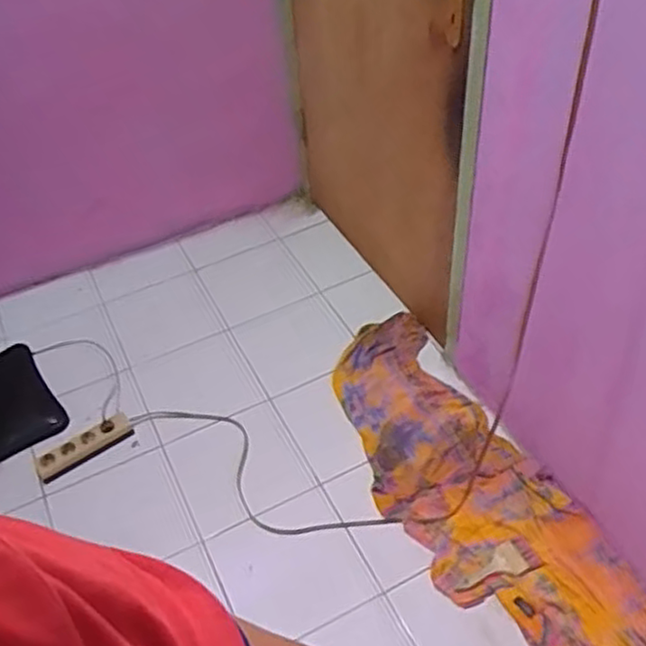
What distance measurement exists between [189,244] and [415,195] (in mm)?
762

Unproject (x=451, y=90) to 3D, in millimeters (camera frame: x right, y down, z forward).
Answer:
(277, -501, 1550)

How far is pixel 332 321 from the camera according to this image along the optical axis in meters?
2.06

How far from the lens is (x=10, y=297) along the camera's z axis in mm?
2139

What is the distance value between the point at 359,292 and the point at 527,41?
3.526 ft

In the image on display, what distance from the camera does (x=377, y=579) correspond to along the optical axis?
1.52 m

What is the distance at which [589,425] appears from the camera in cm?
155.3

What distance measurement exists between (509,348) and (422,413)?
11.46 inches

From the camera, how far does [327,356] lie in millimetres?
1950

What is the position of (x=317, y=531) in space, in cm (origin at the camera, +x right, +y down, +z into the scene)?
(-1.3, 46.0, 159.0)

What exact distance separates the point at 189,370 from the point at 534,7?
127.9 cm

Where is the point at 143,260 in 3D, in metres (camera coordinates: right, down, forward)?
(-0.558, -0.194, 2.235)

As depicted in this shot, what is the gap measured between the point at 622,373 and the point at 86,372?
136.4 cm

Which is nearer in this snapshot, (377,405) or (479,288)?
(479,288)

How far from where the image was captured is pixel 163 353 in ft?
6.66

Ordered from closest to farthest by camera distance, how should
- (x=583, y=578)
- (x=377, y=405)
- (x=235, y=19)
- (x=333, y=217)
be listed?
(x=235, y=19)
(x=583, y=578)
(x=377, y=405)
(x=333, y=217)

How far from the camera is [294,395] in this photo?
186.3 cm

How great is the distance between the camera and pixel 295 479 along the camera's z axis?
5.511 ft

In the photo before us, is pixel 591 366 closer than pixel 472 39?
No

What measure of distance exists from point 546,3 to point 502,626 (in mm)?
1131

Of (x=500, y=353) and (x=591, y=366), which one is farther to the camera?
(x=500, y=353)

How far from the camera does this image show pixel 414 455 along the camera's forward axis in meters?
1.71

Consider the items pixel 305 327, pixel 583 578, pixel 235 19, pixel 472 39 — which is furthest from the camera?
pixel 305 327
